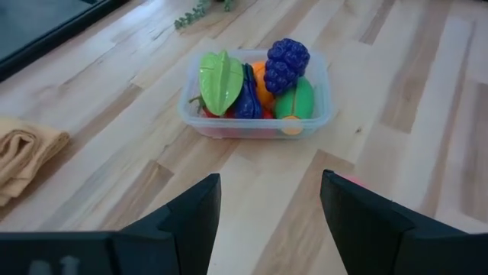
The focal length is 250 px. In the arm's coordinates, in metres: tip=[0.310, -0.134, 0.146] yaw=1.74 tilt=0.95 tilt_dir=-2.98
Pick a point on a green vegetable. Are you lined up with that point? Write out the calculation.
Green vegetable: at (221, 68)
Where the gripper would land if lowered straight down: (255, 252)
Offset right in the image ≈ -0.037 m
Offset up in the image ≈ 0.165 m
Image right, in the arm's axes = (cos(yaw), sin(yaw)) = (cos(1.74), sin(1.74)) = (-0.168, 0.986)
Image up, in the arm's axes = (-sin(yaw), cos(yaw)) = (-0.986, -0.168)
Move = offset right · image right + offset up · image up = -0.037 · (-0.168, 0.986) + 0.165 · (-0.986, -0.168) = (-0.156, -0.064) m
Goal = tip + move = (0.310, -0.134) + (-0.156, -0.064) = (0.154, -0.198) m
Length of the move = √((-0.156)² + (-0.064)²) = 0.169 m
Lined up (within 0.02 m)? 0.169 ≥ 0.02, so no
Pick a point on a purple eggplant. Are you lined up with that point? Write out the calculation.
Purple eggplant: at (248, 109)
Where the gripper would land if lowered straight down: (255, 252)
Offset right in the image ≈ -0.009 m
Offset up in the image ≈ 0.133 m
Image right, in the arm's axes = (cos(yaw), sin(yaw)) = (cos(1.74), sin(1.74)) = (-0.168, 0.986)
Image up, in the arm's axes = (-sin(yaw), cos(yaw)) = (-0.986, -0.168)
Move = offset right · image right + offset up · image up = -0.009 · (-0.168, 0.986) + 0.133 · (-0.986, -0.168) = (-0.130, -0.031) m
Goal = tip + move = (0.310, -0.134) + (-0.130, -0.031) = (0.180, -0.165) m
Length of the move = √((-0.130)² + (-0.031)²) = 0.134 m
Lined up (within 0.02 m)? 0.134 ≥ 0.02, so no
